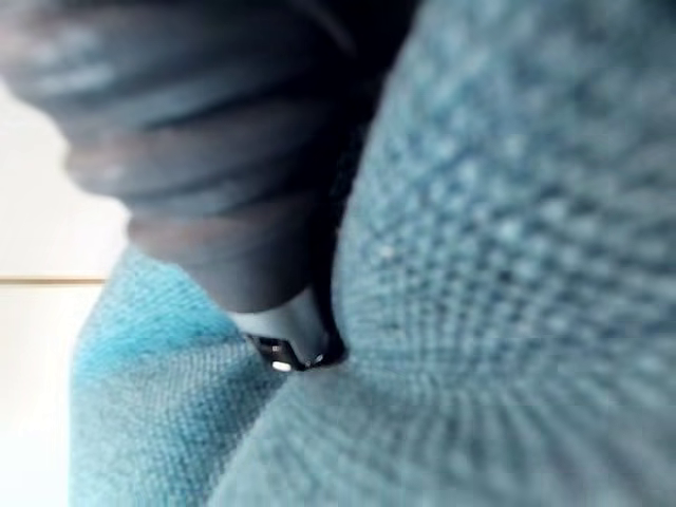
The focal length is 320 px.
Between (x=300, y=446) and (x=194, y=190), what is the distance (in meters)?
0.055

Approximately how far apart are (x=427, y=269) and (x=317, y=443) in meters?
0.041

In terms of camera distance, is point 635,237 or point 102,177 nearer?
point 635,237

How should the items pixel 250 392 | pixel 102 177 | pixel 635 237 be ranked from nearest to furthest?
1. pixel 635 237
2. pixel 102 177
3. pixel 250 392

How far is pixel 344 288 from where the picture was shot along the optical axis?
2.98 inches

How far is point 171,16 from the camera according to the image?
48mm

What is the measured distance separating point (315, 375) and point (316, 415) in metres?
0.016

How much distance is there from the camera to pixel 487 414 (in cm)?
5.1

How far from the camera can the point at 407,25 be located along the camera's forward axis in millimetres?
64

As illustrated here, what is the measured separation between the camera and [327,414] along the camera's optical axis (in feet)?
0.226

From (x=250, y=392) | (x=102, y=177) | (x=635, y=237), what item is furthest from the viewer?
(x=250, y=392)

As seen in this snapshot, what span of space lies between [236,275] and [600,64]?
7.2 centimetres

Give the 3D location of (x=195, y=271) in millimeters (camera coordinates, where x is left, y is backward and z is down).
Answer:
(31, -73, 1)

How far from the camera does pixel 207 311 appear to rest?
0.324ft

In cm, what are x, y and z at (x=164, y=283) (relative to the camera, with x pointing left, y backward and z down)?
(5.0, -9.6, 0.5)

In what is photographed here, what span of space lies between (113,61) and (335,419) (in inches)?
2.89

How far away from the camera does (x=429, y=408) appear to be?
0.188 ft

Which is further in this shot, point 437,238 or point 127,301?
point 127,301

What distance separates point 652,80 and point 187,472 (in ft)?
0.392

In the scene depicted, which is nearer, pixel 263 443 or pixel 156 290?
pixel 263 443

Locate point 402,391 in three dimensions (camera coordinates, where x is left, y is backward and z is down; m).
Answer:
(-0.015, -0.064, 0.025)

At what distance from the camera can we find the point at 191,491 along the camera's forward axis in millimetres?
83

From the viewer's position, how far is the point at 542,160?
0.149ft
